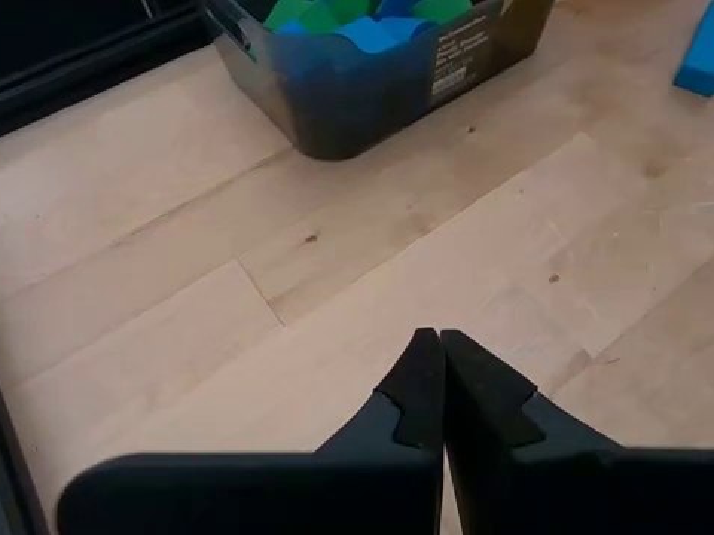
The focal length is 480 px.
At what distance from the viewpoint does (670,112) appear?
0.881ft

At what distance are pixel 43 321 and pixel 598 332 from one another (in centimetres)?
25.5

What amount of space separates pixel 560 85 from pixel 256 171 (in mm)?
188

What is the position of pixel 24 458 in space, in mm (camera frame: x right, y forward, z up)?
(-135, 202, -78)

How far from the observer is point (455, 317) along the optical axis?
0.216m

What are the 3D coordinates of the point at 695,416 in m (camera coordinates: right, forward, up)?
(0.137, 0.184, -0.061)

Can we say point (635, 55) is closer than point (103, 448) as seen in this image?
No

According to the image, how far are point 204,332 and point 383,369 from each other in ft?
0.273

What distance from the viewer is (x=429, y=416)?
0.064 meters

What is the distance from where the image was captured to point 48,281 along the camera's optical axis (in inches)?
9.60

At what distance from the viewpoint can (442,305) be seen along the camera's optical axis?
0.219 meters

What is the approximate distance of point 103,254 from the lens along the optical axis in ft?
0.818

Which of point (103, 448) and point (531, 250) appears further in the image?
point (531, 250)

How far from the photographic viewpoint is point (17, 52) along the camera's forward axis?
0.372 m

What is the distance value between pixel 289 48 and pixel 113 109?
0.497 ft

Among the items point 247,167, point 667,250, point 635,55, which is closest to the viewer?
point 667,250

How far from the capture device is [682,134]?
0.851ft

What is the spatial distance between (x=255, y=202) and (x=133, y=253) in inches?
2.57

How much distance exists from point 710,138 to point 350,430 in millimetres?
293

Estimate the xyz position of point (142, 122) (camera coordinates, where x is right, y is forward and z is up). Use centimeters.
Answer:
(-12.8, 29.6, 8.7)

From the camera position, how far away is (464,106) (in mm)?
283

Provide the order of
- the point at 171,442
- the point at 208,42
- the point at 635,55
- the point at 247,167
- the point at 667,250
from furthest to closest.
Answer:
the point at 208,42, the point at 635,55, the point at 247,167, the point at 667,250, the point at 171,442

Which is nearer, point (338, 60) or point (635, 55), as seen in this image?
point (338, 60)
